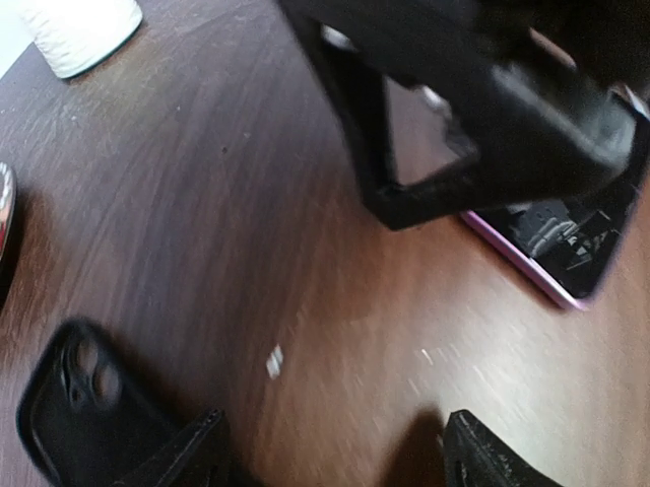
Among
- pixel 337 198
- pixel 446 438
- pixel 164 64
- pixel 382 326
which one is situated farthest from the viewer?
pixel 164 64

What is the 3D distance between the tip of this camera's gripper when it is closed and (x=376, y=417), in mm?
17

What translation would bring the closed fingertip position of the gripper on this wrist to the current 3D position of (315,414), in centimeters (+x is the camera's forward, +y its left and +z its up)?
(1.3, 0.7, -0.1)

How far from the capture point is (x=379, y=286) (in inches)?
4.76

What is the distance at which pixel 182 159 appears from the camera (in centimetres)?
15.5

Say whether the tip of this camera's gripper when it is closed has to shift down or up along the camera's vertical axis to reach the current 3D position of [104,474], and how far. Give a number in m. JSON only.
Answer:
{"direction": "down", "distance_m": 0.037}

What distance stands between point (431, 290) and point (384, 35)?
0.092 metres

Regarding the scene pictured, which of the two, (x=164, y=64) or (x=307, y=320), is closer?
(x=307, y=320)

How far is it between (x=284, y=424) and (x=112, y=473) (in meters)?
0.078

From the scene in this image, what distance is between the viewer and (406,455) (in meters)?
0.098

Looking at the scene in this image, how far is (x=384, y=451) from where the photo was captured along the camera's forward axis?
0.324 feet

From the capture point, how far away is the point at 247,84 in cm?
17.1

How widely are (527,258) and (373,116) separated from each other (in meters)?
0.077

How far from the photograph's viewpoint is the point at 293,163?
0.145 m

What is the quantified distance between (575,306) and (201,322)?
13.9 cm

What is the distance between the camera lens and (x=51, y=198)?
16.0 centimetres

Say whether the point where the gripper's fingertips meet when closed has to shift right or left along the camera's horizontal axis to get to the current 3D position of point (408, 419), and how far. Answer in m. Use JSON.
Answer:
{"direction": "right", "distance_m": 0.024}

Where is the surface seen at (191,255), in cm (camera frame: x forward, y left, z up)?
(13.3, 5.9, -0.1)

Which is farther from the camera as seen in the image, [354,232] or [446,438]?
[354,232]

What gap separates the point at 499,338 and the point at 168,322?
0.125m

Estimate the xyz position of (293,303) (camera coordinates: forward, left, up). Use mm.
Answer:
(122, 15, -18)

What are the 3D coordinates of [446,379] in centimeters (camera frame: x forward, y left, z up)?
(10.6, -3.8, -4.3)

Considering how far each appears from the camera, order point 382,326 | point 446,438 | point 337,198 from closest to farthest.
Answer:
1. point 446,438
2. point 382,326
3. point 337,198

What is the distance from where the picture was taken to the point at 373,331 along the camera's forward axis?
0.377 feet

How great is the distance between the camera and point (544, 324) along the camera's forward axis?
0.355 ft

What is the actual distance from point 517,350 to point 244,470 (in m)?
0.105

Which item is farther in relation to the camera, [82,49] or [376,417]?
[82,49]
